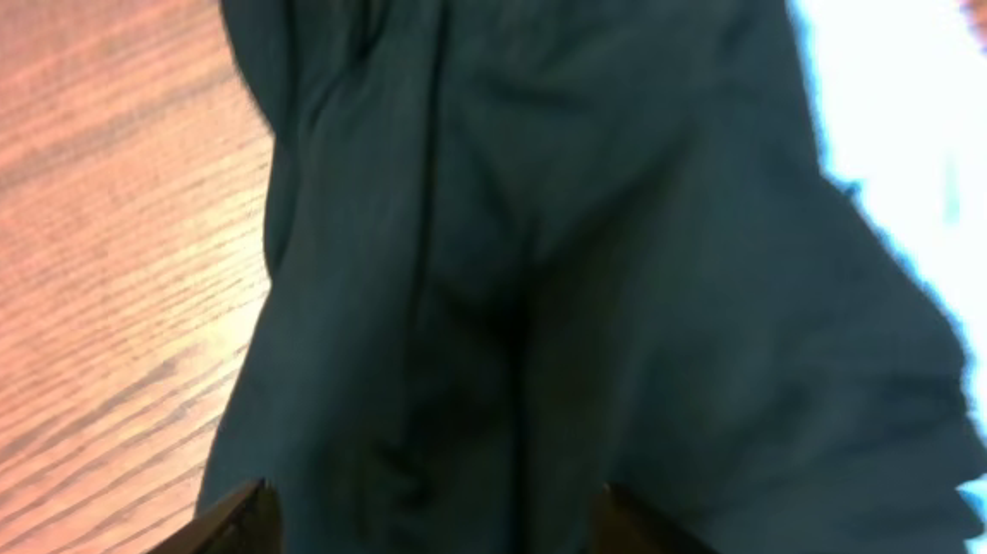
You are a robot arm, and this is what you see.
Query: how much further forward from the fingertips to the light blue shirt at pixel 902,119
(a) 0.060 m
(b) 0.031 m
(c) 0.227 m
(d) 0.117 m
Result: (d)
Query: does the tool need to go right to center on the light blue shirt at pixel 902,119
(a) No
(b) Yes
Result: (b)
